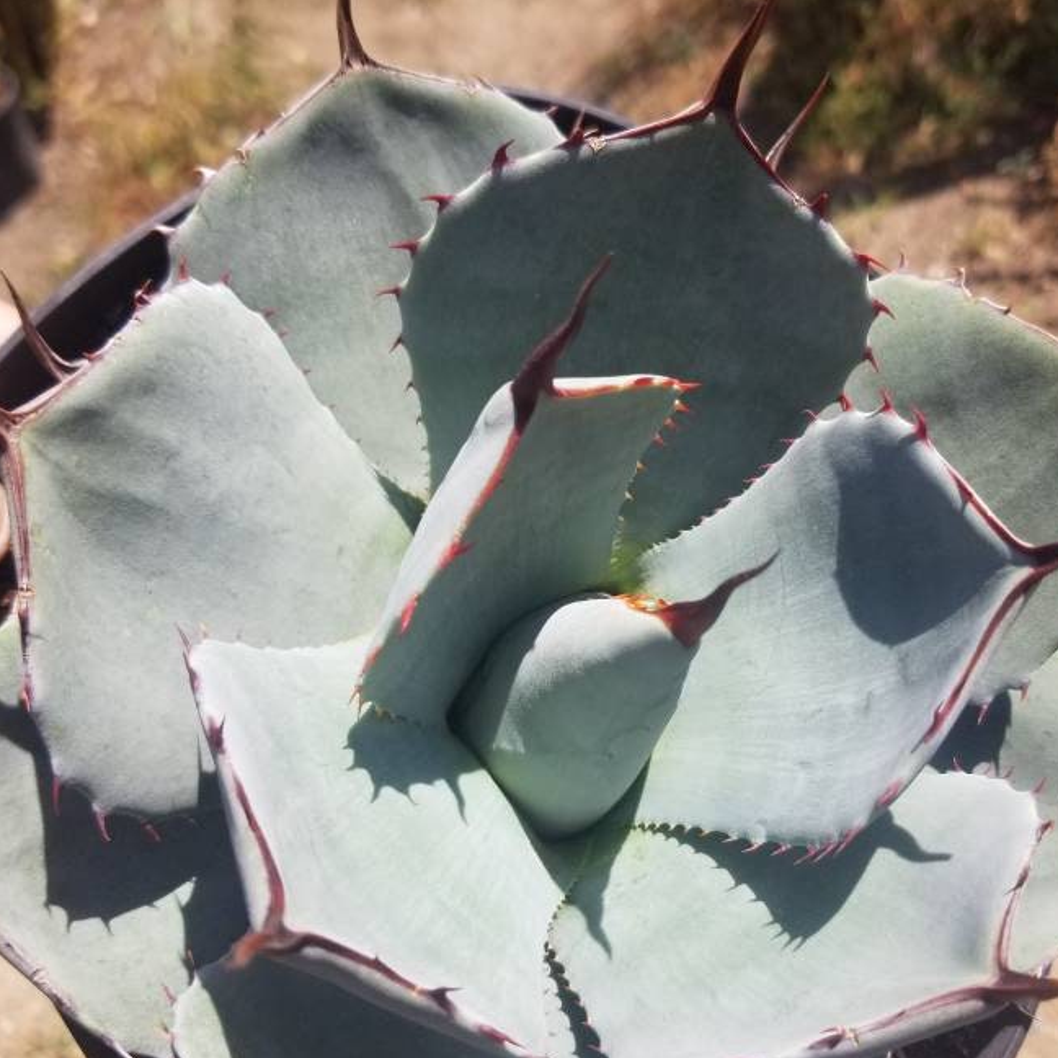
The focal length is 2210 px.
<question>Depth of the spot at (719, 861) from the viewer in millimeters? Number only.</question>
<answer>593</answer>
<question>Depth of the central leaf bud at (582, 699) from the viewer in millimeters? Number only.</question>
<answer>559</answer>
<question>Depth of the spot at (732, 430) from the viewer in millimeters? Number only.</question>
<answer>606</answer>
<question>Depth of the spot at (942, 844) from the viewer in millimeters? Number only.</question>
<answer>572</answer>
